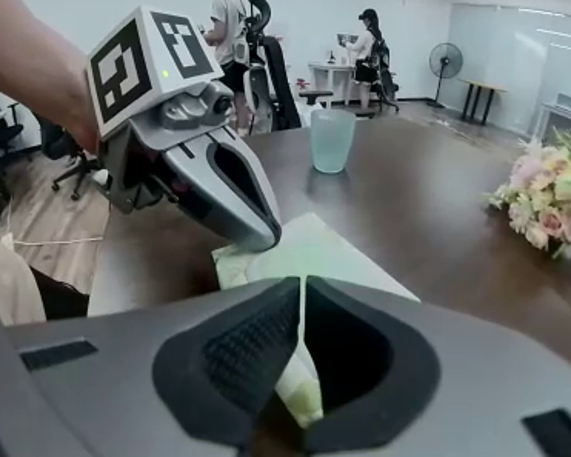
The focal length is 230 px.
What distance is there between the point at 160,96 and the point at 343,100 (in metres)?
4.155

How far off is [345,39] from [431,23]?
2416mm

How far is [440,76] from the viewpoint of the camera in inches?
145.59

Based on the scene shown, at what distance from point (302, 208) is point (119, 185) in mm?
226

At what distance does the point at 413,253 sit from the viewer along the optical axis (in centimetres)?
25.4

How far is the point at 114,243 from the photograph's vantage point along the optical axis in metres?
0.265

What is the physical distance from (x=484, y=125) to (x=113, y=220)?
515.6 centimetres

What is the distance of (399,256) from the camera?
253 mm

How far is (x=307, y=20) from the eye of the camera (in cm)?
253.0

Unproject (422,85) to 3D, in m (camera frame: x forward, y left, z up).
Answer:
(3.964, -3.093, 3.049)

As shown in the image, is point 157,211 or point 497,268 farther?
point 157,211

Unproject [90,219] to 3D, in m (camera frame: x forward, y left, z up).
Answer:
(1.412, 1.373, -0.014)

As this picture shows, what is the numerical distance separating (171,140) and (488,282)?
333mm

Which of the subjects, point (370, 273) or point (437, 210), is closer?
point (370, 273)

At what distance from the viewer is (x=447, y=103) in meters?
3.920

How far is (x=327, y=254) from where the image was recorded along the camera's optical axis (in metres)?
0.191

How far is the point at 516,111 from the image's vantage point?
2.689m

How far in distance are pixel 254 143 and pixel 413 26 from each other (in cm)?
514.4

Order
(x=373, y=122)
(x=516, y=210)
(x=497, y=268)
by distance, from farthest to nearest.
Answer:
(x=373, y=122) → (x=516, y=210) → (x=497, y=268)

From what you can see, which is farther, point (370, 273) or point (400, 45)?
point (400, 45)

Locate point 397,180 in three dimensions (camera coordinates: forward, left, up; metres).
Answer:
(0.372, -0.196, 0.076)

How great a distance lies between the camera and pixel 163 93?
0.350 ft

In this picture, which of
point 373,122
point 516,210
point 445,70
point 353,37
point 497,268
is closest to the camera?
point 497,268
